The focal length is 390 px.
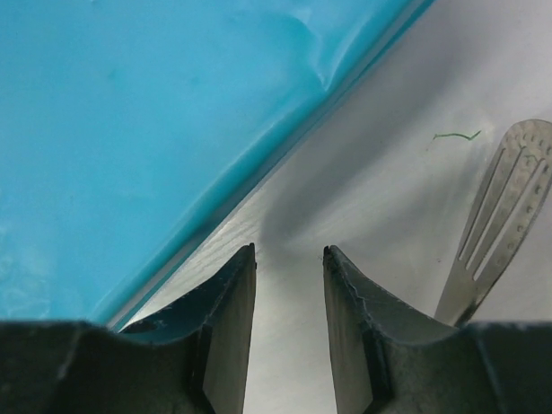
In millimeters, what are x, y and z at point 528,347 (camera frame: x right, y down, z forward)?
(22, 12, 32)

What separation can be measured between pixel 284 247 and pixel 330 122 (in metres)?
0.055

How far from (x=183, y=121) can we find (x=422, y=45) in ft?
0.326

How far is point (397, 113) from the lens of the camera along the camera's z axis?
146 mm

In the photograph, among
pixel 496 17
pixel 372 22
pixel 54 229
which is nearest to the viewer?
pixel 372 22

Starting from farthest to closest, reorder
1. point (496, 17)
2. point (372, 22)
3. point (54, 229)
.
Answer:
point (496, 17) → point (54, 229) → point (372, 22)

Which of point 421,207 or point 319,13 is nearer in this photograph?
point 319,13

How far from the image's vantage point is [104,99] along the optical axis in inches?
3.50

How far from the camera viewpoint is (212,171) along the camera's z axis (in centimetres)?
8.9

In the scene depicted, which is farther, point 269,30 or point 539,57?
point 539,57

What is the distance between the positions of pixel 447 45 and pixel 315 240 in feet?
0.293

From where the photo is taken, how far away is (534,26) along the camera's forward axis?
13.3cm

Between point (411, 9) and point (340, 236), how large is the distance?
9.7cm

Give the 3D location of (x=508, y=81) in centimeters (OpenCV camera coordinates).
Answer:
(8.5, -4.6, 13.8)

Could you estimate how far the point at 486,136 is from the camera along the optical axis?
143 millimetres

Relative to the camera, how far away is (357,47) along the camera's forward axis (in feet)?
0.261

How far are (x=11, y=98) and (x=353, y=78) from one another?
8.0 cm

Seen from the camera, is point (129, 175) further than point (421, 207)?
No

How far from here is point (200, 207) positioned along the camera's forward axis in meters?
0.093

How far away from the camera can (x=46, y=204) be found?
0.324ft

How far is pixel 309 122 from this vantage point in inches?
3.45

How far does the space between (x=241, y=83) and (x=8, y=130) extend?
2.30 inches

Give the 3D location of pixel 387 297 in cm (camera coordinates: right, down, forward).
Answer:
(2.7, 2.2, 9.2)
